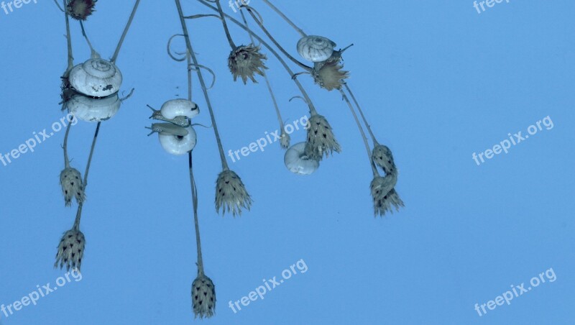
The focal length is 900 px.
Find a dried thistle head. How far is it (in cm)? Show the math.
Location: (231, 193)
Opposite edges: (223, 171), (240, 215)
Span in the image = √((240 − 223)² + (215 − 171)²) = 47 px
True span ≈ 1.3 cm
Depth = focal length × true span ÷ span in the image = 900 × 1.3 ÷ 47 = 24.9 cm
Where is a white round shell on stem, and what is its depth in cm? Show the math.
Location: (95, 78)
Opposite edges: (68, 76), (121, 79)
Span in the image = √((121 − 68)² + (79 − 76)²) = 53 px
True span ≈ 1.5 cm
Depth = focal length × true span ÷ span in the image = 900 × 1.5 ÷ 53 = 25.5 cm
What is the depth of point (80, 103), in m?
0.253
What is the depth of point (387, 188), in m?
0.258
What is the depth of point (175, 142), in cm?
26.5
